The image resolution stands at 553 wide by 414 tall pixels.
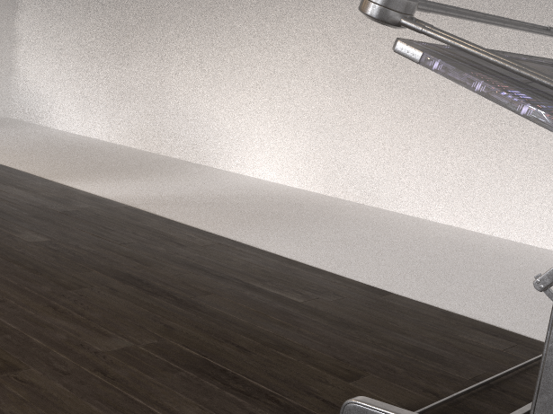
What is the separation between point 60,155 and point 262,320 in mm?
3559

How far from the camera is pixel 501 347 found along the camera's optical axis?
8.61ft

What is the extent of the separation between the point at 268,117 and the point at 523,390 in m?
3.56

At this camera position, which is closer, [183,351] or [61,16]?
[183,351]

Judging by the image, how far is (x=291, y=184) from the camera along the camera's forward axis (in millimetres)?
5477

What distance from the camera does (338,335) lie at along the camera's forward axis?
256 centimetres

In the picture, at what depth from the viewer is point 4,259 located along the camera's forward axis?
9.75 feet

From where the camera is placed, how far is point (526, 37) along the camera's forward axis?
170 inches

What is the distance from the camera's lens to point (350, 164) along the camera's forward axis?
5135mm

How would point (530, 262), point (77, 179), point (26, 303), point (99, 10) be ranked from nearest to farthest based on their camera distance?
point (26, 303) → point (530, 262) → point (77, 179) → point (99, 10)

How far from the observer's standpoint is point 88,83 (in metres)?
6.99

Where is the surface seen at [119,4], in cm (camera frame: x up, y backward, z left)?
(171, -663, 133)

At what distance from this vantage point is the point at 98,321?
7.96ft

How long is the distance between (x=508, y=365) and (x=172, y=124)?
4255 mm

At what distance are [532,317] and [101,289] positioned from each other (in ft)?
5.22

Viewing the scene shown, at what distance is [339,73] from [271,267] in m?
2.20

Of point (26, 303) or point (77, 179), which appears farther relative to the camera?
point (77, 179)

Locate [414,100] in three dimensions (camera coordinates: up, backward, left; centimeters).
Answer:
(64, -479, -82)

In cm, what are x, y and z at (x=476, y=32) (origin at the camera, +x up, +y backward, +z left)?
(98, -450, -111)

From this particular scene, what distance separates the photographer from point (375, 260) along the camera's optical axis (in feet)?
11.9

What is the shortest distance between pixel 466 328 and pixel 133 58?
4.49 m

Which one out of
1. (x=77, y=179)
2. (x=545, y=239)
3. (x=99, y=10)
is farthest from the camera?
(x=99, y=10)

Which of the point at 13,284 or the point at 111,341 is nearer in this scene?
the point at 111,341
